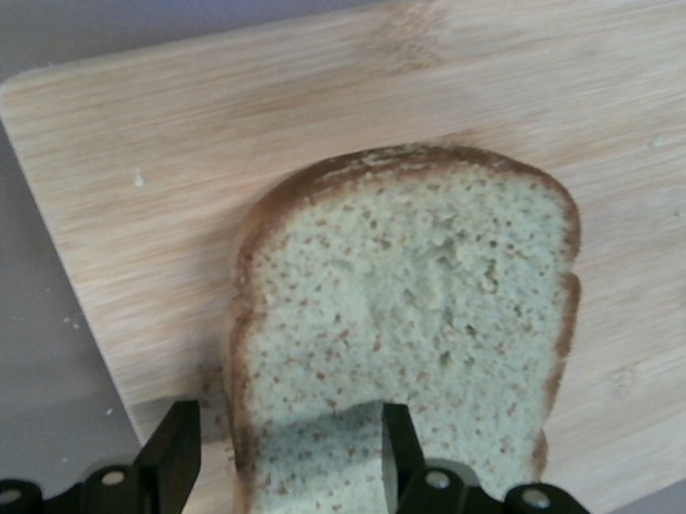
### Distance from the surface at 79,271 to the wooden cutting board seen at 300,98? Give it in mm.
71 millimeters

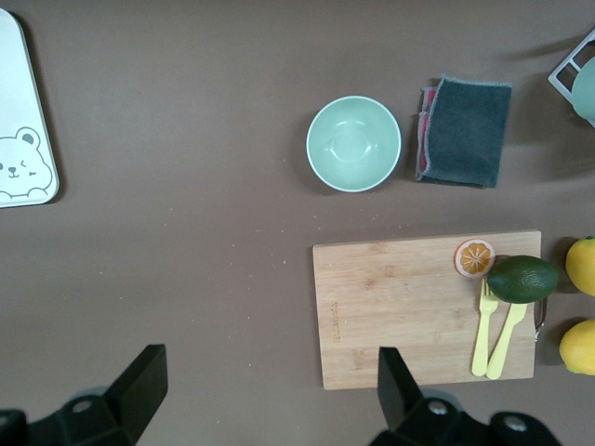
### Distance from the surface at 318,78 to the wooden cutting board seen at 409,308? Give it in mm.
356 millimeters

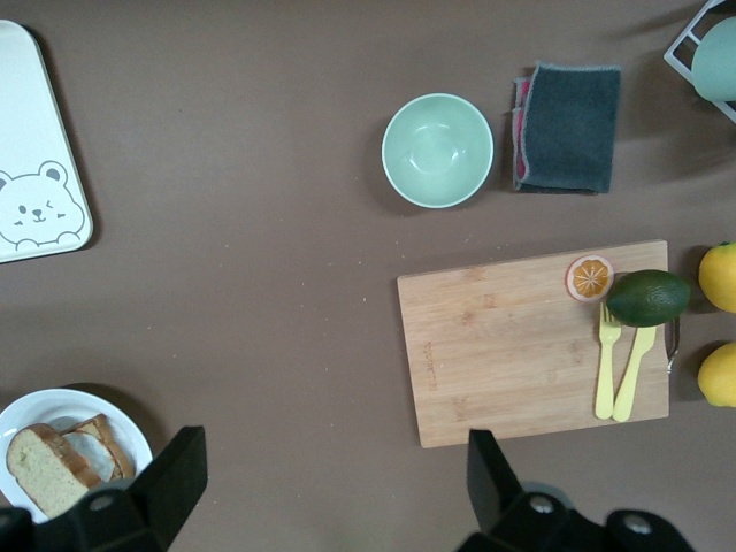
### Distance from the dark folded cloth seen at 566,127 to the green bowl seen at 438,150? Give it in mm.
145 millimeters

